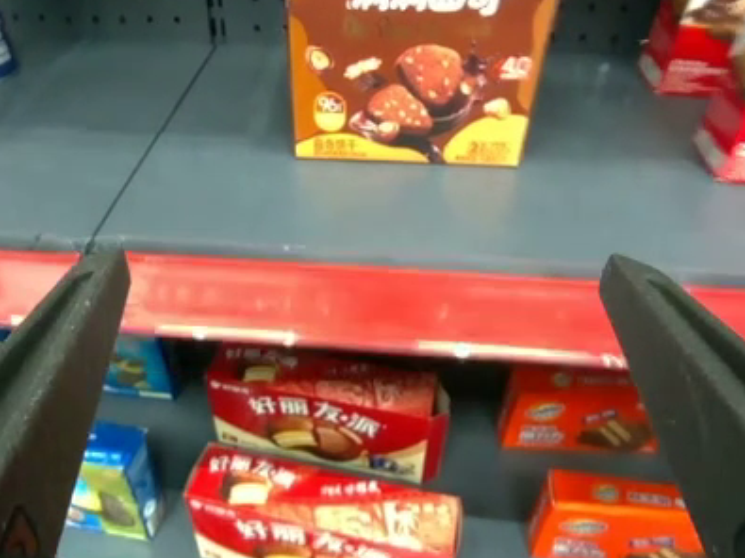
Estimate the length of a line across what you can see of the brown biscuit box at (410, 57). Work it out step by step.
True span ~ 13.3 cm
Opposite edges: (291, 57), (544, 57)
Span in the image = 544 - 291 = 253 px
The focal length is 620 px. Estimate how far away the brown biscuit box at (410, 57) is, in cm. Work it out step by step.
Distance from the camera = focal length * true span / span in the image = 620 * 13.3 / 253 = 32.6 cm
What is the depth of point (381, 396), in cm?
60.8
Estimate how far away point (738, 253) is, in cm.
31.1
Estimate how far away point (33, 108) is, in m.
0.431
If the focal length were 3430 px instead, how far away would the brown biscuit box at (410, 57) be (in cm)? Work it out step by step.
Distance from the camera = focal length * true span / span in the image = 3430 * 13.3 / 253 = 180.3 cm
